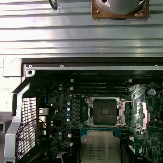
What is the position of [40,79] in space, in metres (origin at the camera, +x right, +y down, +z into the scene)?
(-0.081, -0.003, 0.265)

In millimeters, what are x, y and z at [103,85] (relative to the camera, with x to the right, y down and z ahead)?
(55, 11, 342)

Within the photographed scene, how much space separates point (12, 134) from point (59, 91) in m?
0.166

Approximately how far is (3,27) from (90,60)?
34.2 centimetres

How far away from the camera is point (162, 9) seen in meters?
0.370

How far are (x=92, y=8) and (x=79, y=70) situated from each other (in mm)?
254

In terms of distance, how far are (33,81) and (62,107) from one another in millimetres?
136

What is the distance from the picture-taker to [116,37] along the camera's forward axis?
0.373m

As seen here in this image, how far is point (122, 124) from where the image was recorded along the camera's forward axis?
1.057 feet

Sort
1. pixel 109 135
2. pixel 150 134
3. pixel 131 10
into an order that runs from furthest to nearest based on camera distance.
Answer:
1. pixel 131 10
2. pixel 150 134
3. pixel 109 135

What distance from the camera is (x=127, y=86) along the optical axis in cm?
32.6

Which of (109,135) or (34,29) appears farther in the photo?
(34,29)

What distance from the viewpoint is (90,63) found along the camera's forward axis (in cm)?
20.0

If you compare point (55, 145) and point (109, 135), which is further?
point (55, 145)

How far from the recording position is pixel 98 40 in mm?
375

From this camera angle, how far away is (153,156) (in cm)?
32.2

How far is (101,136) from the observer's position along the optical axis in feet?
0.439
